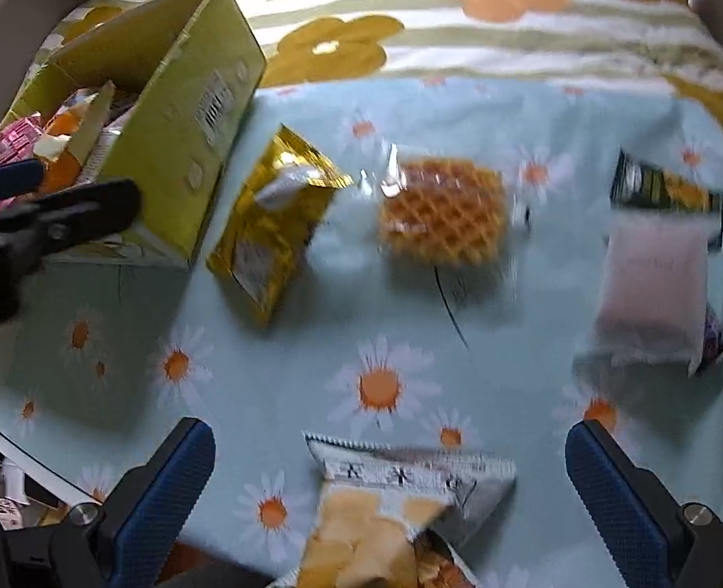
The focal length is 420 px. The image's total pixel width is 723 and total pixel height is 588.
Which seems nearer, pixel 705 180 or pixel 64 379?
pixel 705 180

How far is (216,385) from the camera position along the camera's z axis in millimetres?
303

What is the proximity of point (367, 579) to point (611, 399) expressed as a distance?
191 millimetres

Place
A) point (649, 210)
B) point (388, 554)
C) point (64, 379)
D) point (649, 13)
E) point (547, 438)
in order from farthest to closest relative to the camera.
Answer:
1. point (649, 13)
2. point (64, 379)
3. point (649, 210)
4. point (547, 438)
5. point (388, 554)

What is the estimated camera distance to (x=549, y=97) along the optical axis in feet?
1.10

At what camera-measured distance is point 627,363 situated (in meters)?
0.24

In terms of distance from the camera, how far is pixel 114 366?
333 millimetres

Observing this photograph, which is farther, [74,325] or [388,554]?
[74,325]

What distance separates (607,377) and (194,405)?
300mm

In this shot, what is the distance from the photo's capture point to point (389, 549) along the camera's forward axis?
0.16 meters

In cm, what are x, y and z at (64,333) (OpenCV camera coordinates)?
(-31.5, 3.9, 36.4)

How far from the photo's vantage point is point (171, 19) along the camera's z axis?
37.1cm

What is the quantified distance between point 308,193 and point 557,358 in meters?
0.20

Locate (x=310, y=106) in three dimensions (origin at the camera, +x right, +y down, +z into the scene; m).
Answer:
(-0.055, -0.195, 0.409)

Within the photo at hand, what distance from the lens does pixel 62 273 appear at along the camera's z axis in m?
0.40

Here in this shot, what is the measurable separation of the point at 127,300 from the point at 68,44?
0.39 meters

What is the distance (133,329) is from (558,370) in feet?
1.15

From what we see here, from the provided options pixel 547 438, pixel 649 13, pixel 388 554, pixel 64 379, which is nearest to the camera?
pixel 388 554

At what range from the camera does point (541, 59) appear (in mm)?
651

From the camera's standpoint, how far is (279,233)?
295 mm

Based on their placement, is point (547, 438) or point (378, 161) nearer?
point (547, 438)

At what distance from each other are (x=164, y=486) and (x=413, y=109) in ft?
1.24

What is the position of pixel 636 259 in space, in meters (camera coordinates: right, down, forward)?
(0.175, -0.023, 0.228)
